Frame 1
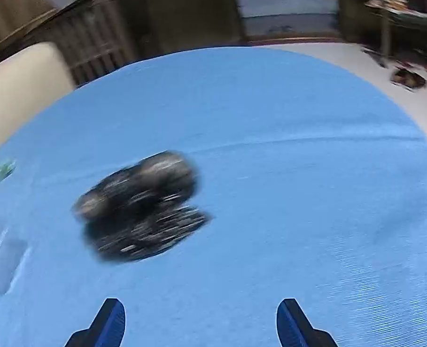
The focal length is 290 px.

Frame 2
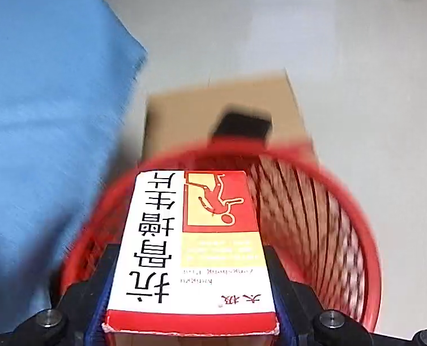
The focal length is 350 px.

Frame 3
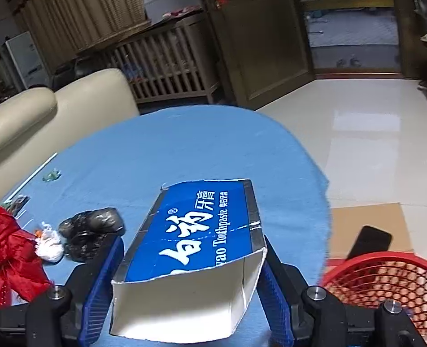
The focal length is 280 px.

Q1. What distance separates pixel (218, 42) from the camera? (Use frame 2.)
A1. About 51.0 in from the camera.

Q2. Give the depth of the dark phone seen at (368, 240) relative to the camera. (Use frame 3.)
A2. Estimated at 18.0 in.

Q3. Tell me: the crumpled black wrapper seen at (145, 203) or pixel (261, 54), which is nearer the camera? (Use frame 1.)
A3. The crumpled black wrapper seen at (145, 203) is closer to the camera.

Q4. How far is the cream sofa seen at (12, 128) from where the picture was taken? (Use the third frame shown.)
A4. 27.7 in.

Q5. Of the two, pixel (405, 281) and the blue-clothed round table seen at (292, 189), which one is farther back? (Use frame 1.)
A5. the blue-clothed round table seen at (292, 189)

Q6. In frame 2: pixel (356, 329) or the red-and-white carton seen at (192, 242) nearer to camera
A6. Pixel (356, 329), it seems.

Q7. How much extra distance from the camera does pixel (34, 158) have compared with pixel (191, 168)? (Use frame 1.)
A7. 7.7 in farther.

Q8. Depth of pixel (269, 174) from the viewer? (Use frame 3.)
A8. Its depth is about 17.7 in.

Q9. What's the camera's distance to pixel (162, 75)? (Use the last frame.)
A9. About 89.9 in.

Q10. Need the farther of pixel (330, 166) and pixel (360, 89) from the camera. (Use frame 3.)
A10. I think pixel (360, 89).

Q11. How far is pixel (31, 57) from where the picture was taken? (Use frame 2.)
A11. About 14.1 in from the camera.

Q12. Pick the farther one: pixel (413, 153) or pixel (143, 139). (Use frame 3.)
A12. The farther one is pixel (413, 153).

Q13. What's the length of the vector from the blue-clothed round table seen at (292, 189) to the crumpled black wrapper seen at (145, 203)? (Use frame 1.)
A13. roughly 5.5 in

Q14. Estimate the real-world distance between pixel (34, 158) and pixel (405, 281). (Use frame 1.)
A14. The distance is about 22.6 in.

